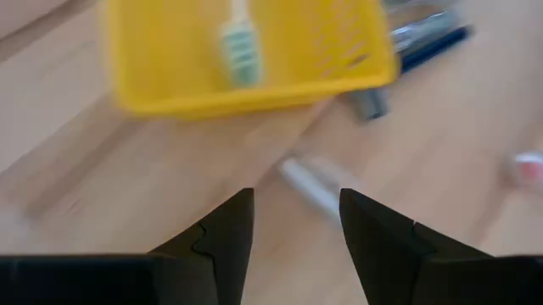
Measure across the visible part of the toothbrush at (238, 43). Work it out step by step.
Actual size ≈ 1.7 cm
Edge pixels: (223, 46), (256, 41)
Apparent size = √((256 - 223)² + (46 - 41)²) = 33 px
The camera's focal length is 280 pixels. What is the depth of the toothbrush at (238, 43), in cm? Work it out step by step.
Distance from the camera = focal length · actual size / apparent size = 280 · 1.7 / 33 = 14.4 cm
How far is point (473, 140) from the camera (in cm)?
18.9
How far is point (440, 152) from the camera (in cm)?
18.1
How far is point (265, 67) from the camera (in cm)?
15.8
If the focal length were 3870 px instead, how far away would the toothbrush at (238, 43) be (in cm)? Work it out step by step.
Distance from the camera = focal length · actual size / apparent size = 3870 · 1.7 / 33 = 199.4 cm
